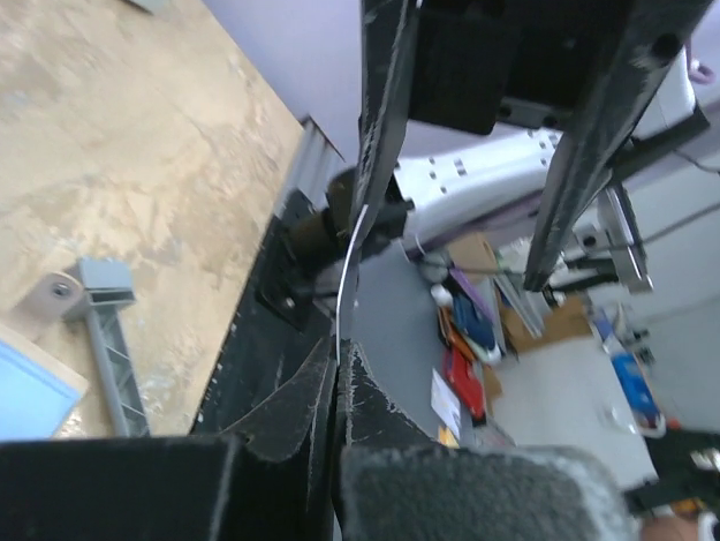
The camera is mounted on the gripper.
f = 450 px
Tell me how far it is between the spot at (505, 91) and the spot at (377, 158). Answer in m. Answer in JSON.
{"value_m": 0.076}
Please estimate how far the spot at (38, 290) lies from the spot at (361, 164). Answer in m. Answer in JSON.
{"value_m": 0.208}
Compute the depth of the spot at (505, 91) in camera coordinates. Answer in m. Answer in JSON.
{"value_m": 0.189}
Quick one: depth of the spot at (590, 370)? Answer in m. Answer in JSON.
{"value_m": 2.711}
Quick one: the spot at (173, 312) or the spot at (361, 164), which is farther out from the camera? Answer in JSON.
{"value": "spot at (173, 312)"}
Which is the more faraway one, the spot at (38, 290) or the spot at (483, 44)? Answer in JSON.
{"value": "spot at (38, 290)"}
